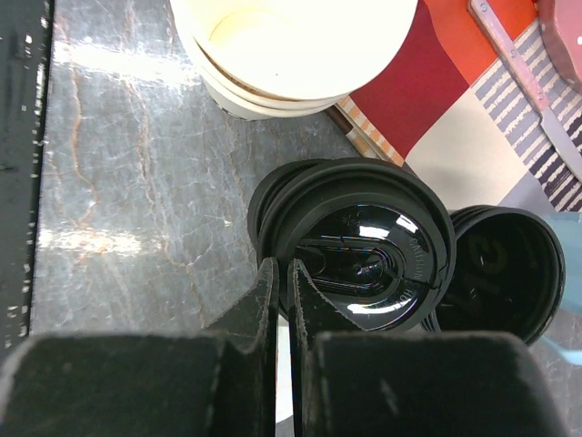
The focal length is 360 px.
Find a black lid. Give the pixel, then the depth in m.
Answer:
(373, 246), 0.152 m

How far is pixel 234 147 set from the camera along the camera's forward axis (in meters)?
0.260

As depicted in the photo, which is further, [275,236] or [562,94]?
[562,94]

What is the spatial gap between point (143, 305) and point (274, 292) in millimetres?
187

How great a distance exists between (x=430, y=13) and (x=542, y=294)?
221 mm

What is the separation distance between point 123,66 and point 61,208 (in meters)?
0.104

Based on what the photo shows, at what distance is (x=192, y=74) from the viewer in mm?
247

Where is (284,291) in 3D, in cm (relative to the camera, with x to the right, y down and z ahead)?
(-0.2, 2.2, 10.8)

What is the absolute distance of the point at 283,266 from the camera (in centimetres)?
14.7

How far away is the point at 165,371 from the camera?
0.032 m

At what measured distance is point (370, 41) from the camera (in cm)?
13.8

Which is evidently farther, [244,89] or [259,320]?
[244,89]

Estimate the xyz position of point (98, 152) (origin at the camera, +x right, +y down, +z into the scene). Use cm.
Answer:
(-12.9, -4.5, 23.9)

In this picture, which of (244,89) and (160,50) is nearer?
(244,89)

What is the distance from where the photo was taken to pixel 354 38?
14.8 centimetres

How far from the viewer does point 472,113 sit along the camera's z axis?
30.1 centimetres

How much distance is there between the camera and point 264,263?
0.462ft
